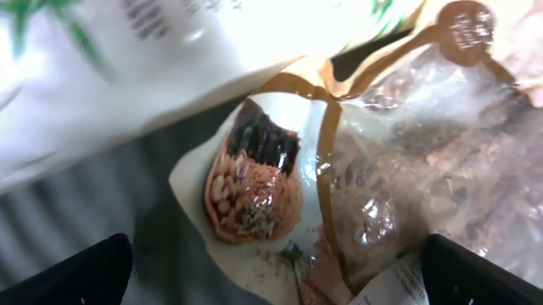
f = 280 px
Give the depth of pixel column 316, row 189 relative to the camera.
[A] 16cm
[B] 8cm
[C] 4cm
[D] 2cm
[B] 8cm
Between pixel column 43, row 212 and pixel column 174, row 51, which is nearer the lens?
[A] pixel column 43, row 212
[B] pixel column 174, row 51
[B] pixel column 174, row 51
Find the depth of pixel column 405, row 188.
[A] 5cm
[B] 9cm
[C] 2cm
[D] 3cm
[B] 9cm
